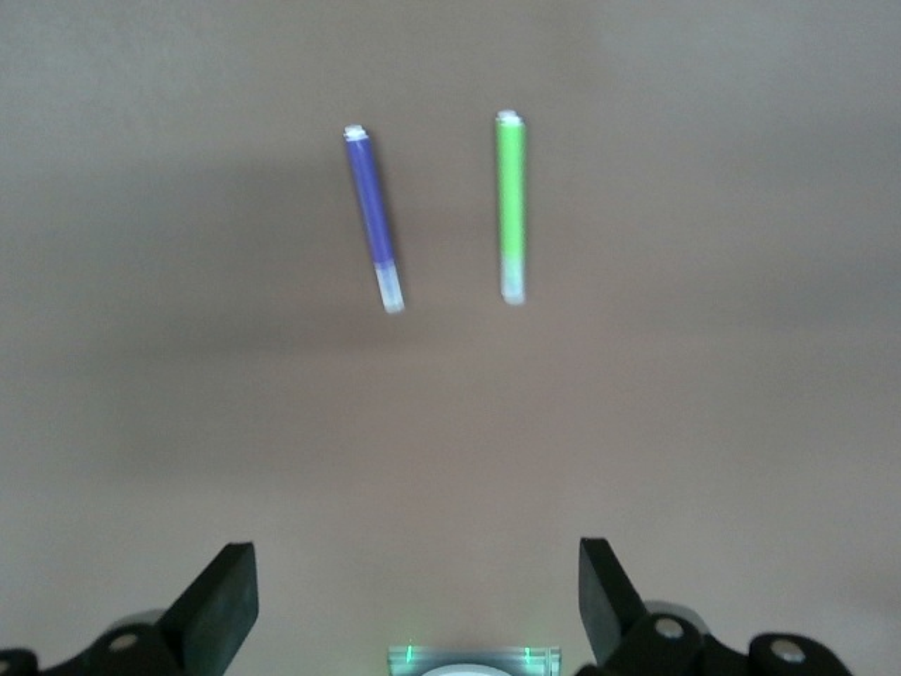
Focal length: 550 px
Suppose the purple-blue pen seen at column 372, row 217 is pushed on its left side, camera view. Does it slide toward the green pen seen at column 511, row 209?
Yes
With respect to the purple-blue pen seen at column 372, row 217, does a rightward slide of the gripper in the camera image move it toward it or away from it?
Away from it
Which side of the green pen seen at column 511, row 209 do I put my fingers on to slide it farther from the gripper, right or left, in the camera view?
Left
